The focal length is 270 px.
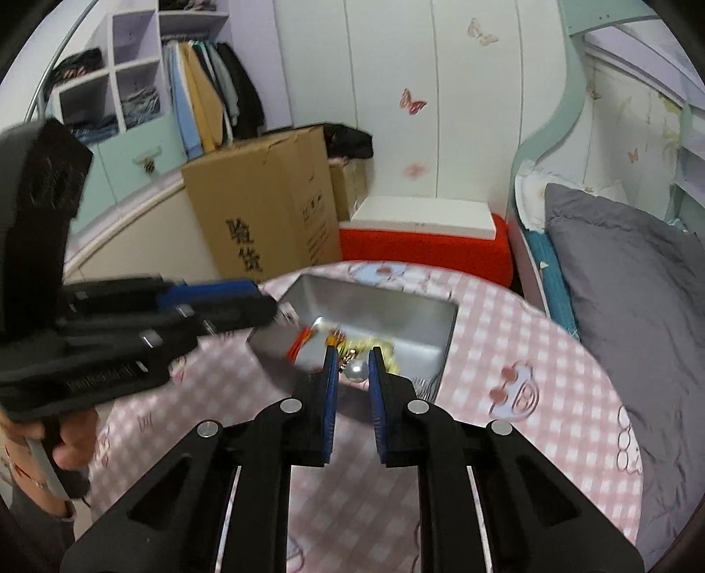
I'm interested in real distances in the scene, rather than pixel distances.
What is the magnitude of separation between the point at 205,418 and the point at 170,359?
0.187 metres

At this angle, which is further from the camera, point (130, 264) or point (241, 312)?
point (130, 264)

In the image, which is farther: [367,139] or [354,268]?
[367,139]

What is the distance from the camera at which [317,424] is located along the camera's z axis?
74mm

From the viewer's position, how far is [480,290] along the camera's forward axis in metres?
0.294

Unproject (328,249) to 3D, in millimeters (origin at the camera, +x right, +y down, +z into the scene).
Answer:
(-87, -141, 1042)

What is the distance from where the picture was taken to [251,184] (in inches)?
28.32

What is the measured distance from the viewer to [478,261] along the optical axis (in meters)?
1.037

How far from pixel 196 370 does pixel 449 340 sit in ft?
0.828

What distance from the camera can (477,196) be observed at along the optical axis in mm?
1201

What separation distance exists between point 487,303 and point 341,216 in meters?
0.952

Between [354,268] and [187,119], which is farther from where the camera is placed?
[187,119]

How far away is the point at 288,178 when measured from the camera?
0.722m

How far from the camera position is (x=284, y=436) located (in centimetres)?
6.7

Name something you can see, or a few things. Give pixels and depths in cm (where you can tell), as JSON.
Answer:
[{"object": "cardboard box", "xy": [264, 212], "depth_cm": 78.1}, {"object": "red bench", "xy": [423, 251], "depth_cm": 109.3}, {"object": "round worktop", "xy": [506, 335], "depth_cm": 24.3}, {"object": "pearl earring", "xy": [355, 370]}]

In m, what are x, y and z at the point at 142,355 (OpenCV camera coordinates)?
(-0.062, 0.020, 0.061)

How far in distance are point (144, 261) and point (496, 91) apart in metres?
1.538

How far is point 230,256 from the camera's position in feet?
3.174
